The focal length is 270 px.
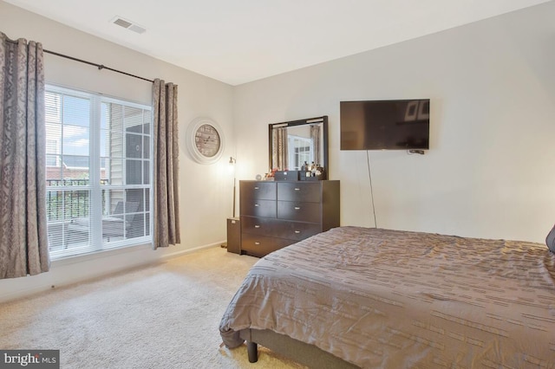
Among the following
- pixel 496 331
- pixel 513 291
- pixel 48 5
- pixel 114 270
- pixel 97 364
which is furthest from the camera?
pixel 114 270

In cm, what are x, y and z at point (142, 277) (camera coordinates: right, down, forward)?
(-157, 108, 315)

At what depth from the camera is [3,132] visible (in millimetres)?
2473

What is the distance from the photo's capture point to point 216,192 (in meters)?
4.60

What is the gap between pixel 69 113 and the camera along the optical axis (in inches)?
119

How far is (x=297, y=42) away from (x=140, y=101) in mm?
2176

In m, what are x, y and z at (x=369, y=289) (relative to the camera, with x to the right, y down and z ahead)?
(0.45, 0.51, 1.32)

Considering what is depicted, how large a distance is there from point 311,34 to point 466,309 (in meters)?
3.00

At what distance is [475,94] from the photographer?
284 cm

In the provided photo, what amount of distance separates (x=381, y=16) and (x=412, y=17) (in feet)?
1.06

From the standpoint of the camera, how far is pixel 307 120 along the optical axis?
395 cm

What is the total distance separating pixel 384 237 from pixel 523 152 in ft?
5.42

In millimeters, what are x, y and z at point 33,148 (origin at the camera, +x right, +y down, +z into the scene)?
(-2336, -344, 2596)

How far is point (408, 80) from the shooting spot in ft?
10.6

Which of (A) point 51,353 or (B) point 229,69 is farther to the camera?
(B) point 229,69

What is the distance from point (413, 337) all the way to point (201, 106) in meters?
4.13

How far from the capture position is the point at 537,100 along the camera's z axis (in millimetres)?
2580

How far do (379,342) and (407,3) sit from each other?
112 inches

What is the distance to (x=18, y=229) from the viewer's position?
2.50m

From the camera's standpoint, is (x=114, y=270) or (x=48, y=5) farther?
(x=114, y=270)

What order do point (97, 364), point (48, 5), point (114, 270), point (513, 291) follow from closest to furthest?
point (513, 291)
point (97, 364)
point (48, 5)
point (114, 270)

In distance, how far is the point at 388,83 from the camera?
11.0ft

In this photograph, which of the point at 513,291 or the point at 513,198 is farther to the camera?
the point at 513,198
